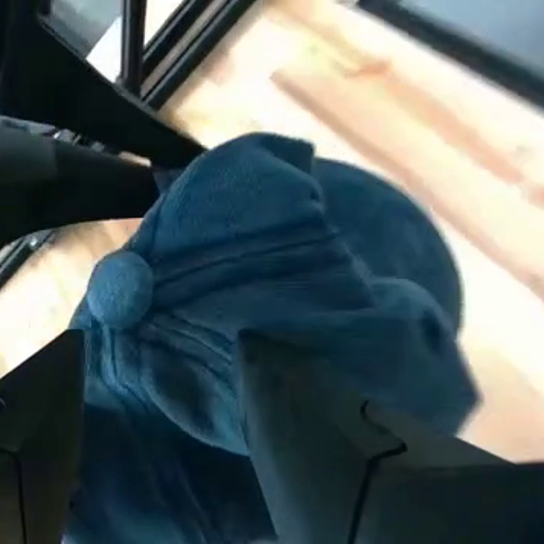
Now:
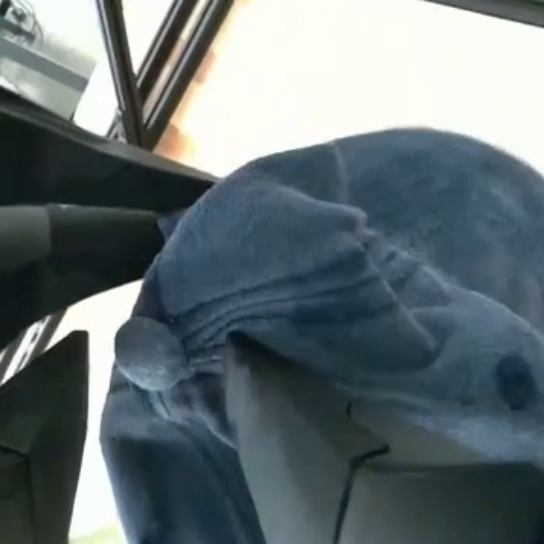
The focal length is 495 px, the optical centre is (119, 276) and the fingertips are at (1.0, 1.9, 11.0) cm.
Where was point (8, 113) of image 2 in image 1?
[64, 45]
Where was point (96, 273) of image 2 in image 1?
[94, 203]
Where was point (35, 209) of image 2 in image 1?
[41, 137]
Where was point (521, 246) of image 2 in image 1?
[422, 279]
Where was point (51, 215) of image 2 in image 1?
[55, 145]
